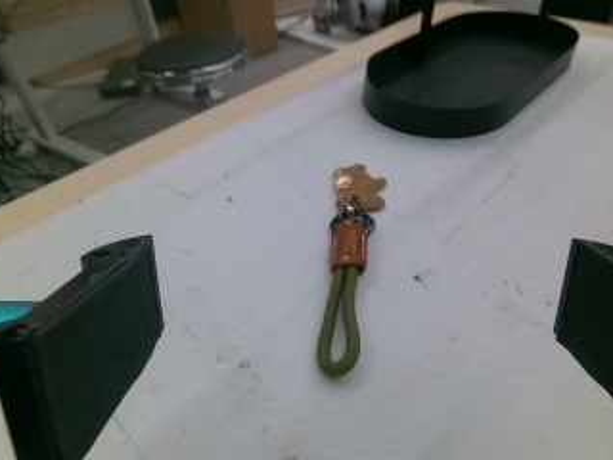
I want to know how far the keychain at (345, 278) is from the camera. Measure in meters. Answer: 0.244 m
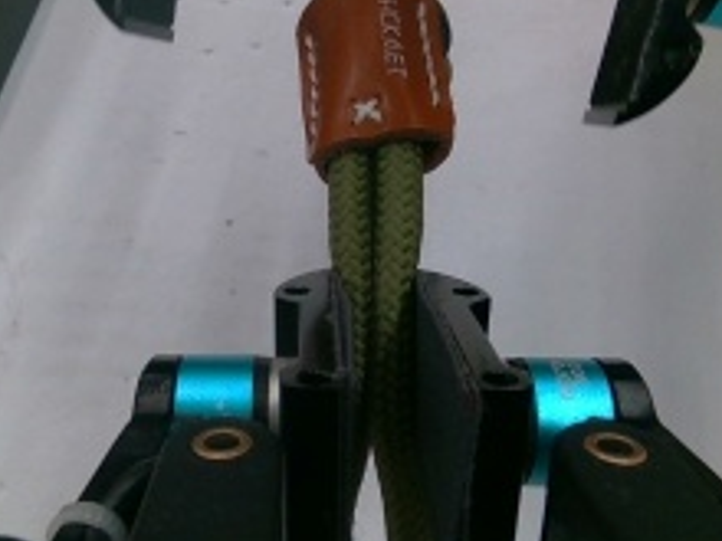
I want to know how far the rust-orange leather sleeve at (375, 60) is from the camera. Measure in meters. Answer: 0.095 m
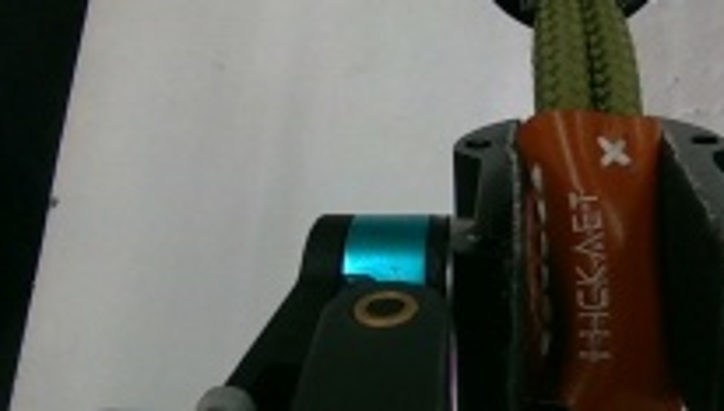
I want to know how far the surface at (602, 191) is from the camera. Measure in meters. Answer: 0.074 m
